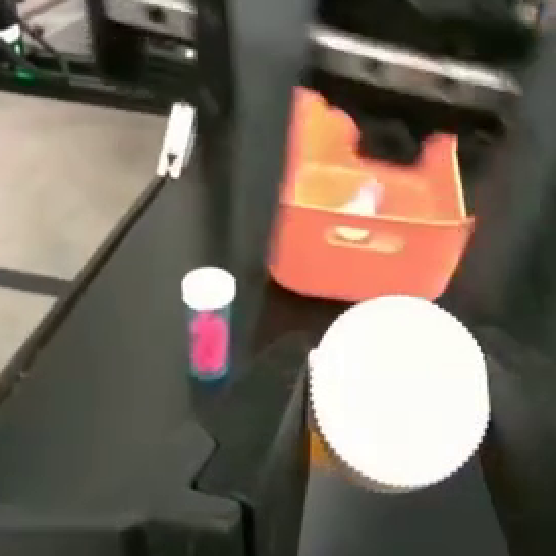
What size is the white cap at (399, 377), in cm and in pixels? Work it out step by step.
Real size ≈ 2.5 cm
Opposite edges: (399, 296), (399, 489)
Apparent size = 489 - 296 = 193 px
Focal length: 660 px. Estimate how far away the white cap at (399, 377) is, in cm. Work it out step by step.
Depth = focal length × real size / apparent size = 660 × 2.5 / 193 = 8.5 cm
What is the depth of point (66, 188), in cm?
209.9
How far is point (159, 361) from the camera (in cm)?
37.8
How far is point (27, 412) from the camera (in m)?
0.339
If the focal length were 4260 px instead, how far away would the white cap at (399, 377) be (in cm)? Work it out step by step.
Depth = focal length × real size / apparent size = 4260 × 2.5 / 193 = 55.2 cm
